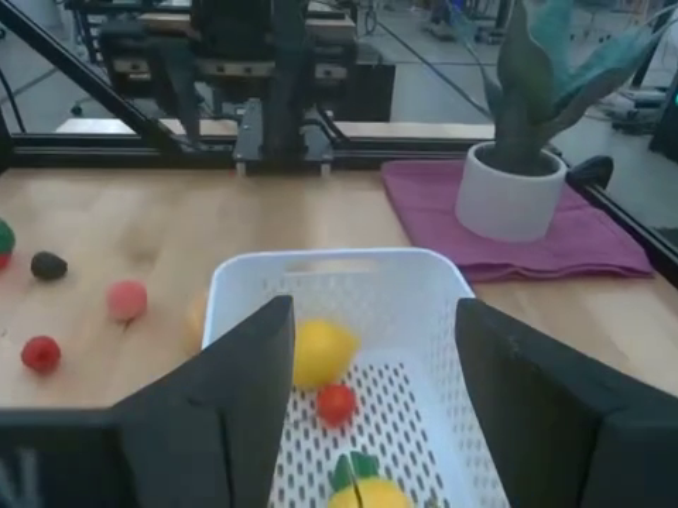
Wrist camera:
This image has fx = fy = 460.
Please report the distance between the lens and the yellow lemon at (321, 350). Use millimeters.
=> 292 millimetres
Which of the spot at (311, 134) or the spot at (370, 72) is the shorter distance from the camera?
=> the spot at (311, 134)
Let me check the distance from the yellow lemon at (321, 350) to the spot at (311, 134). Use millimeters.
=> 398 millimetres
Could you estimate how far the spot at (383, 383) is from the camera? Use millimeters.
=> 317 millimetres
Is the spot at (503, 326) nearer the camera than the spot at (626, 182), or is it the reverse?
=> the spot at (503, 326)
